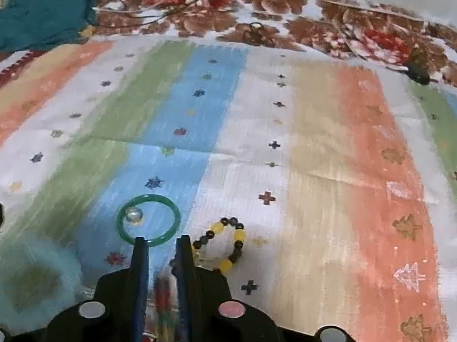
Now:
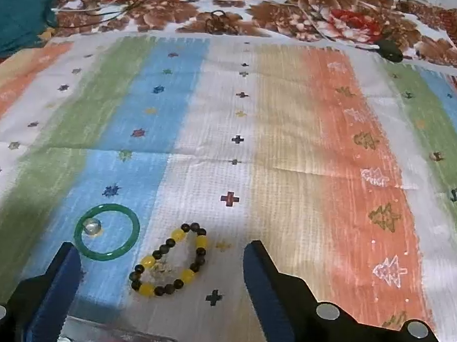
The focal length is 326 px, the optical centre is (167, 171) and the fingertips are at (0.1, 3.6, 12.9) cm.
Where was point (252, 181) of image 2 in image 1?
[287, 184]
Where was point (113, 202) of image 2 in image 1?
[155, 193]
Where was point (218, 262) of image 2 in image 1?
[254, 255]
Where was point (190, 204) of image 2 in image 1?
[228, 200]
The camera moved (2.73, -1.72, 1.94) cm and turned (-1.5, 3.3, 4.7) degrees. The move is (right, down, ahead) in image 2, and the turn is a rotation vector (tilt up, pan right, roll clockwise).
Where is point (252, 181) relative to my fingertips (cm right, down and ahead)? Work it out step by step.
Same point in image 1: (287, 184)
Lens distortion: small
Corrected for the turn = (287, 184) rotated by (1.5, -3.3, -4.7) degrees = (266, 166)
Parallax in y = 166 − 181 = -15 px
Pixels from centre = 166 − 171 = -5 px
Depth = (focal length × move down − pixels from centre × move ahead) / parallax = (326 × (-1.72) − (-5) × 1.94) / (-15) = (-560.72 − (-9.7)) / (-15) = -551.02 / (-15) = 36.7 cm
Right of the camera ≈ 9.8 cm
Down from the camera ≈ 1.2 cm
From the fingertips = (right, down, depth) − fingertips = (9.8, 1.2, 36.7) − (0.1, 3.6, 12.9) = (9.7, -2.4, 23.8) cm
Would the fingertips close on that exact spot? no
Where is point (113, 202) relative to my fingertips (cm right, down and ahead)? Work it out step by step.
Same point in image 1: (155, 193)
Lens distortion: small
Corrected for the turn = (155, 193) rotated by (1.5, -3.3, -4.7) degrees = (138, 186)
Parallax in x = 138 − 113 = 25 px
Pixels from centre = 138 − 167 = -29 px
Depth = (focal length × move right − pixels from centre × move ahead) / parallax = (326 × 2.73 − (-29) × 1.94) / 25 = (889.98 − (-56.26)) / 25 = 946.24 / 25 = 37.8 cm
Right of the camera = (x − centre x) × depth / focal length = (113 − 167) × 37.8 / 326 = -6.3 cm
Down from the camera = (y − centre y) × depth / focal length = (202 − 171) × 37.8 / 326 = 3.6 cm
From the fingertips = (right, down, depth) − fingertips = (-6.3, 3.6, 37.8) − (0.1, 3.6, 12.9) = (-6.4, 0.0, 24.9) cm
Would the fingertips close on that exact spot? no
